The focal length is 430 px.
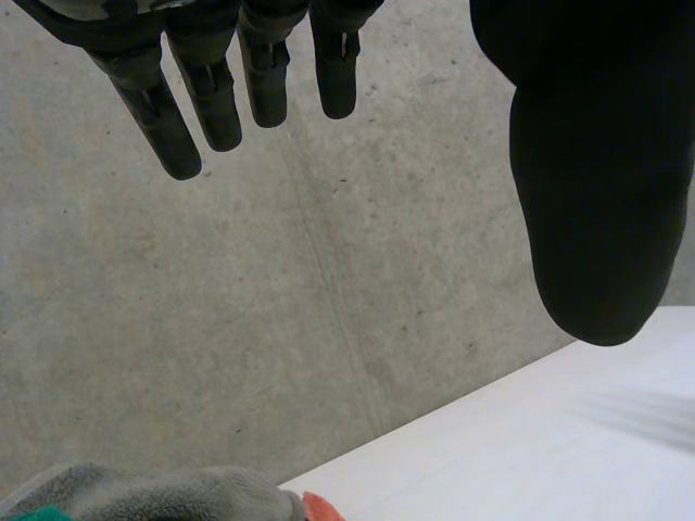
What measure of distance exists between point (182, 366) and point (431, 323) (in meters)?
0.413

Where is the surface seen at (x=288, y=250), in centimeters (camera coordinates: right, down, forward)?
(-9.7, -2.2, 68.8)

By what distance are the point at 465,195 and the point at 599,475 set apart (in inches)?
19.96

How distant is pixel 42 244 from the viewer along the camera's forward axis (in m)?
0.584

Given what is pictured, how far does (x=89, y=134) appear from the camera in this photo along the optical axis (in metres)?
0.613

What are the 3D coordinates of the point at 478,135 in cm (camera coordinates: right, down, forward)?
(25.0, -24.9, 81.9)

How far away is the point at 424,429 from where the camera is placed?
672 mm

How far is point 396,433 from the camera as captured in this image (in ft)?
2.275

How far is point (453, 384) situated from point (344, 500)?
0.301 metres

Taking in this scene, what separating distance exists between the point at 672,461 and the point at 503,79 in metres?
0.717

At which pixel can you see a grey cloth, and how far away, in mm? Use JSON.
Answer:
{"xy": [164, 496], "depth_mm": 296}

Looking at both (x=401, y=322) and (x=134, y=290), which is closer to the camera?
(x=134, y=290)

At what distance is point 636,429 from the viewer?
481 mm

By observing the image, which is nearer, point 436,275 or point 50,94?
point 50,94

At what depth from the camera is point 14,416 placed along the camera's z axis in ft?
1.829

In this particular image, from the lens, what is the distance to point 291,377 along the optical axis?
67.0cm

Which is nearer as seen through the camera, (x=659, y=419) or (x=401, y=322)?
(x=659, y=419)

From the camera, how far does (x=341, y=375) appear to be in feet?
2.281
